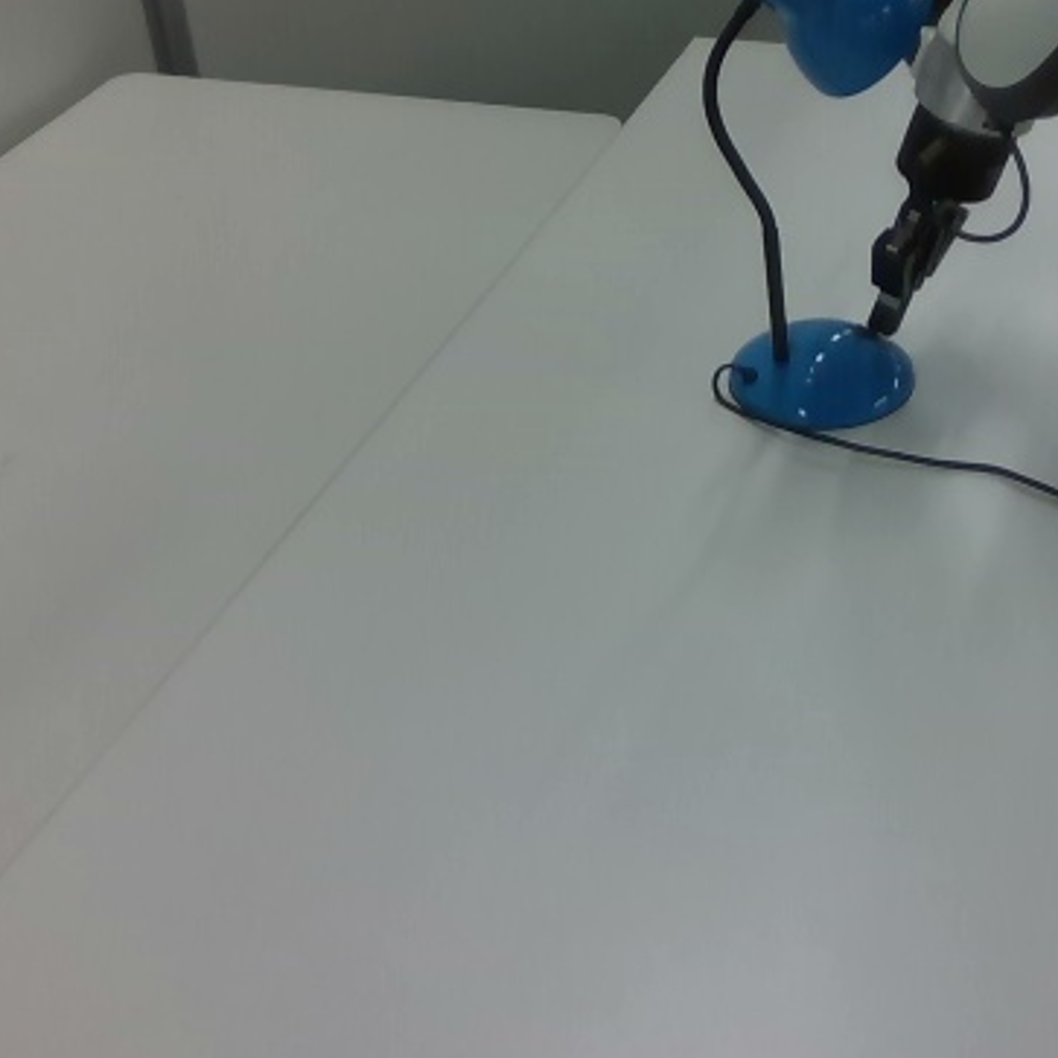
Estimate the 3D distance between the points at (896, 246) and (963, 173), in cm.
6.7
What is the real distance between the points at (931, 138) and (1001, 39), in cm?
17.7
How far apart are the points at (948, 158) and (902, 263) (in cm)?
7.9
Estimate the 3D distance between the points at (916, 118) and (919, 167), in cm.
3.5
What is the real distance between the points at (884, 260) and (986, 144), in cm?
10.6
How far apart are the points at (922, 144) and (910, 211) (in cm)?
4.8
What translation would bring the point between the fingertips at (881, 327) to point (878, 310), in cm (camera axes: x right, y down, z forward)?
-0.5, -1.1, -1.9
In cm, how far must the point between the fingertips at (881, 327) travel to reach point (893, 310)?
2.8
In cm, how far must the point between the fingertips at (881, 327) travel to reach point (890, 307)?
2.8
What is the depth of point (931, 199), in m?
1.25
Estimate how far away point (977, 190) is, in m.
1.25
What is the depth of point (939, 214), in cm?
127.8
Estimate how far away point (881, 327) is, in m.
1.35
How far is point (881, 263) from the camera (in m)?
1.28
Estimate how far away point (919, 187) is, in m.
1.25
